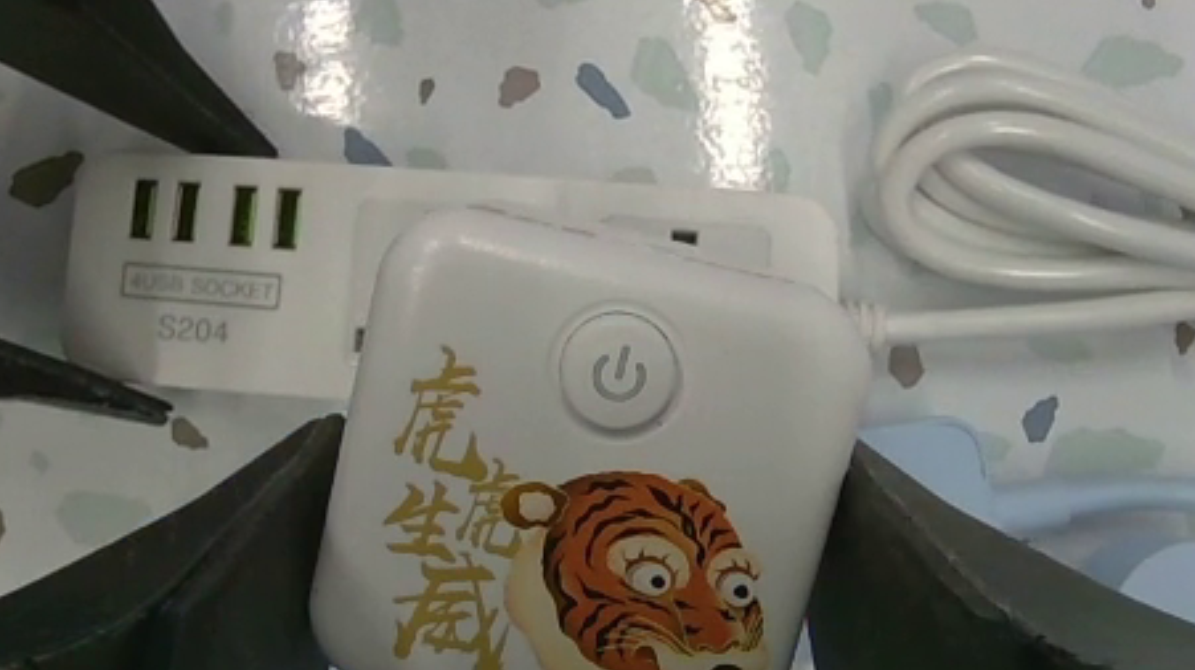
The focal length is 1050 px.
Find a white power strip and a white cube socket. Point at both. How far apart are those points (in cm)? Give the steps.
White power strip: at (218, 271), depth ~ 21.3 cm
White cube socket: at (600, 438), depth ~ 11.4 cm
Gap in the image plane ~ 8.0 cm
Depth gap = 21.3 - 11.4 = 9.9 cm
Straight-line distance = sqrt(gap in the image plane**2 + depth gap**2) = sqrt(8.0**2 + 9.9**2) = 12.7 cm
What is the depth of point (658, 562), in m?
0.116
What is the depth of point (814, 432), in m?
0.114
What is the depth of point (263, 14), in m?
0.252
